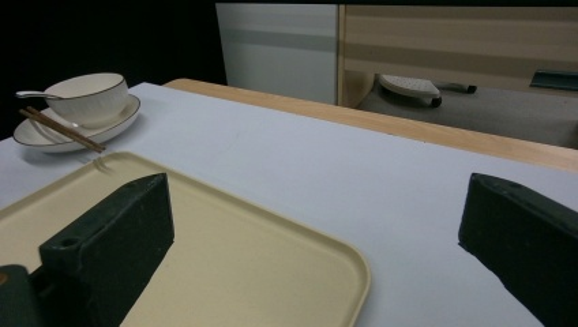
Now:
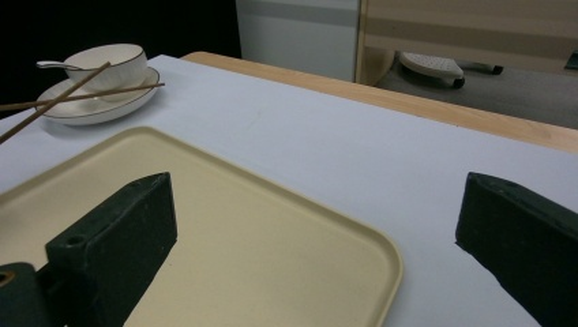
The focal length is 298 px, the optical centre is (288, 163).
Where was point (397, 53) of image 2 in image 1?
[376, 76]
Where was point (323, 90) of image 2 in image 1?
[300, 112]
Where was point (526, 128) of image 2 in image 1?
[489, 142]
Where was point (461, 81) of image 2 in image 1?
[438, 100]
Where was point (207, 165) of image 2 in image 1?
[185, 187]
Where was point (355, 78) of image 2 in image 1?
[337, 100]
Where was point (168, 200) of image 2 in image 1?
on the gripper
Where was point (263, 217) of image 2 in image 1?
[238, 236]
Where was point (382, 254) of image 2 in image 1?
[352, 266]
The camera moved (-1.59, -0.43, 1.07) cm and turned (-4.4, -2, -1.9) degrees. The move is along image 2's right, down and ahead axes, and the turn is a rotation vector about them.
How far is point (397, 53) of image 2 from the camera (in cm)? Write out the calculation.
In image 1: (376, 76)
Lens distortion: small
With the camera's turn undone = (376, 76) rotated by (4.4, 2, 1.9) degrees = (393, 53)
Disparity in x = 393 − 397 = -4 px, too small to triangulate
Depth by eye ≈ 188.3 cm
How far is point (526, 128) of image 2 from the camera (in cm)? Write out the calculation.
In image 1: (489, 142)
Lens distortion: small
With the camera's turn undone = (489, 142) rotated by (4.4, 2, 1.9) degrees = (507, 125)
Disparity in x = 507 − 526 = -19 px
Pixels from centre = 507 − 288 = 219 px
Depth = (focal length × move right − pixels from centre × move ahead) ÷ disparity = (298 × (-1.59) − 219 × 1.07) ÷ (-19) = (-473.82 − 234.33) ÷ (-19) = -708.15 ÷ (-19) = 37.3 cm
